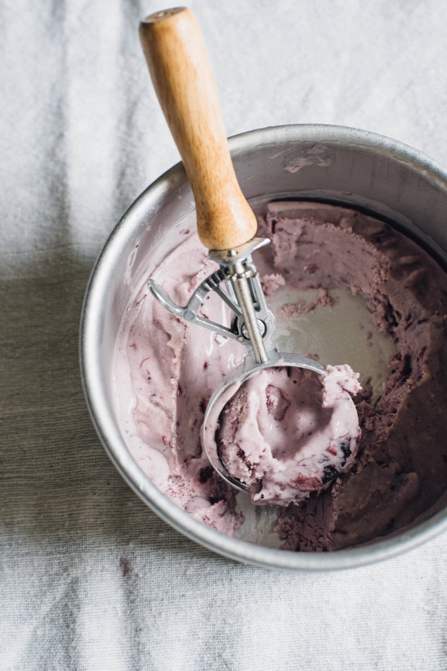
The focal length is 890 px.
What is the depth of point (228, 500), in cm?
43.4
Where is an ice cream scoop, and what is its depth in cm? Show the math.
Position in the image: (226, 249)
Edges: (163, 14), (297, 497)
Apparent size = √((297 - 163)² + (497 - 14)²) = 501 px
Physical size ≈ 19.9 cm
Distance = focal length × physical size / apparent size = 890 × 19.9 / 501 = 35.4 cm
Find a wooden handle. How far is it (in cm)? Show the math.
Position in the image: (197, 124)
Edges: (163, 11), (232, 247)
Apparent size = √((232 - 163)² + (247 - 11)²) = 246 px
Physical size ≈ 9.1 cm
Distance = focal length × physical size / apparent size = 890 × 9.1 / 246 = 32.9 cm
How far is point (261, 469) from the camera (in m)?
0.409
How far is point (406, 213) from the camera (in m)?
0.425
